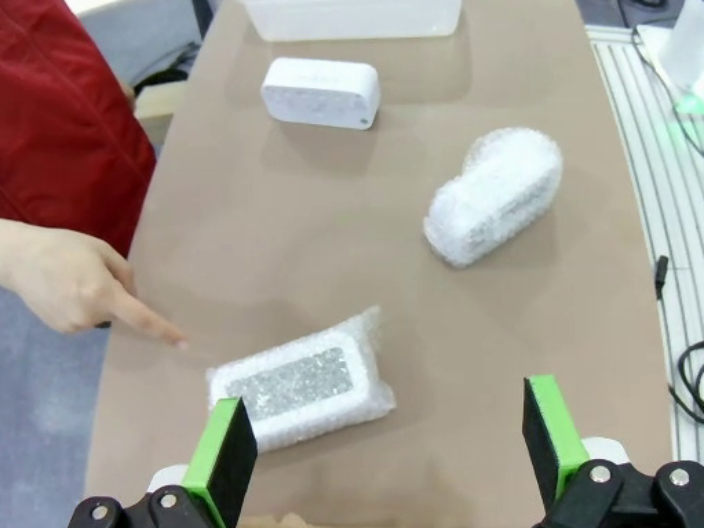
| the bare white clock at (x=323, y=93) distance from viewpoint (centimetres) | 55.4 |
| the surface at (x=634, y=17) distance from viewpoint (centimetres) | 184.9 |
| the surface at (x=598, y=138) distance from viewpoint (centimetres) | 55.8 |
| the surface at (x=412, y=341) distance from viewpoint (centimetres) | 48.1 |
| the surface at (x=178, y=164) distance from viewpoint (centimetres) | 61.9 |
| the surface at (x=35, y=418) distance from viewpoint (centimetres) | 144.0 |
